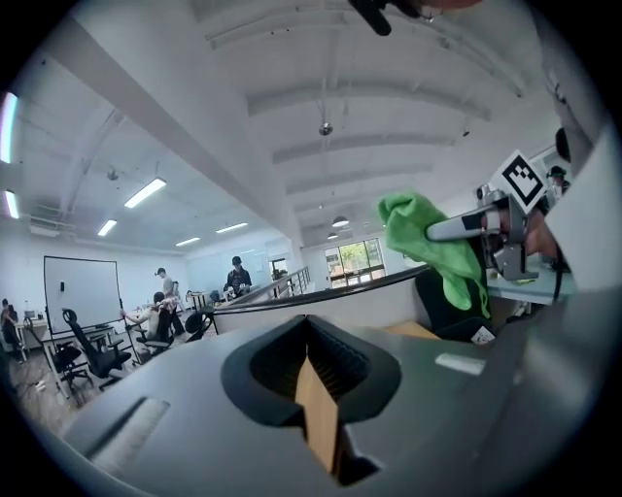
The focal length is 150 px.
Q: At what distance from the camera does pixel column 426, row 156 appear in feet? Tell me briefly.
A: Estimated at 12.1 feet.
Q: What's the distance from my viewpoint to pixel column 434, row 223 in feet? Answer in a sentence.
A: Its depth is about 0.5 feet.
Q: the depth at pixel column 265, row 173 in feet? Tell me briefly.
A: Looks like 8.3 feet.
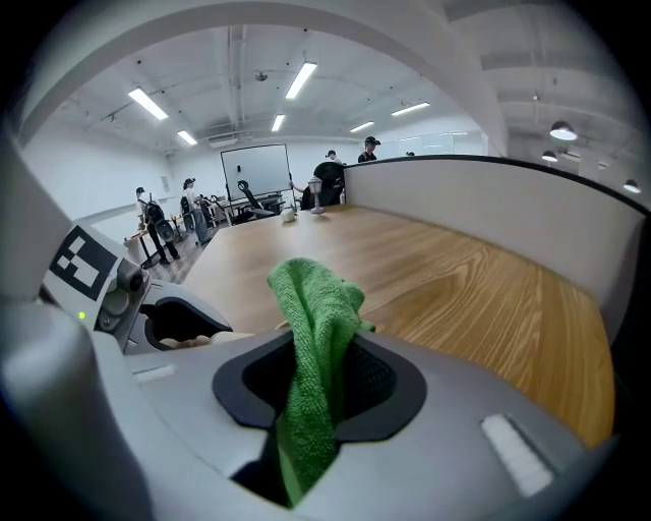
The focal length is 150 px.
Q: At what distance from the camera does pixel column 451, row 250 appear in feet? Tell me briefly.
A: Estimated at 1.0 feet.
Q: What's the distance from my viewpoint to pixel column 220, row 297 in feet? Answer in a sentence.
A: Its depth is about 0.8 feet.
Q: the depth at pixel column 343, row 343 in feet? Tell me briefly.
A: Looks like 0.3 feet.
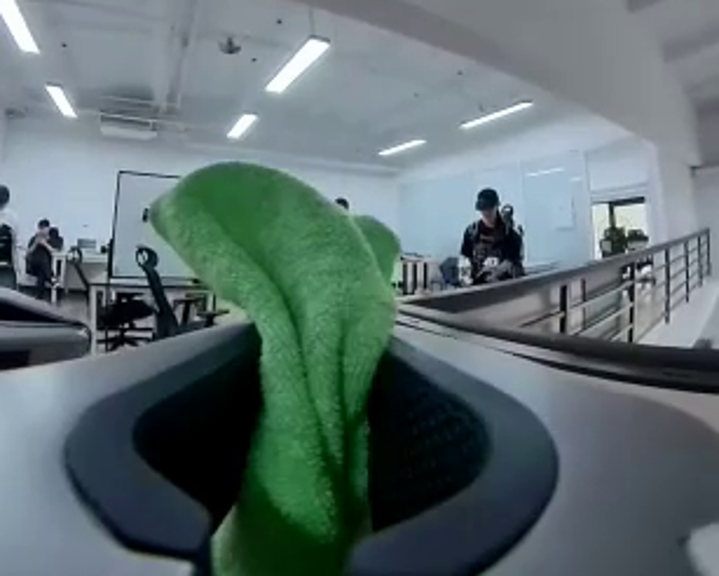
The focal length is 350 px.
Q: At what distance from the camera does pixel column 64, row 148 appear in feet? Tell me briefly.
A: Estimated at 13.1 feet.
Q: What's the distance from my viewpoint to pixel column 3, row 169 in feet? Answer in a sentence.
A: Its depth is about 11.7 feet.
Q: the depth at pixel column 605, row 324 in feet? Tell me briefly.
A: Looks like 8.5 feet.
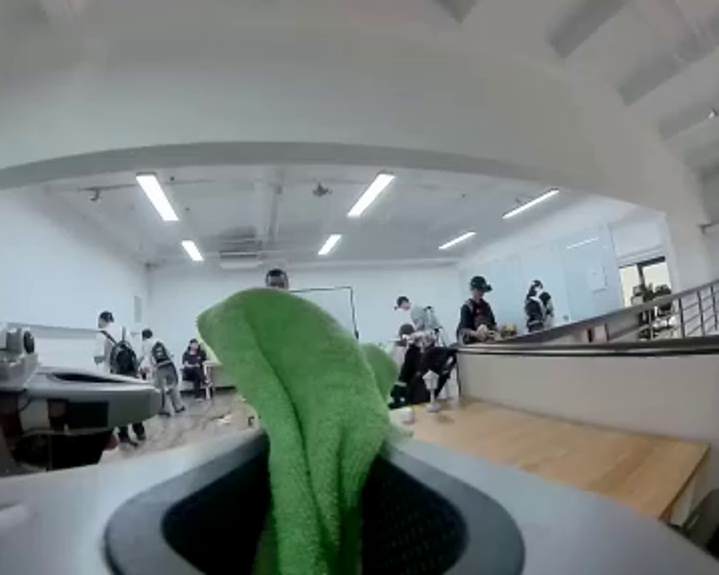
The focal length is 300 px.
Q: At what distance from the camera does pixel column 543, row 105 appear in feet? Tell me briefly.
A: Estimated at 7.4 feet.
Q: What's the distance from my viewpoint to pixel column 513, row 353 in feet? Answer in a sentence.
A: Its depth is about 4.1 feet.
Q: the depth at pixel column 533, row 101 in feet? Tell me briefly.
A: Looks like 7.2 feet.
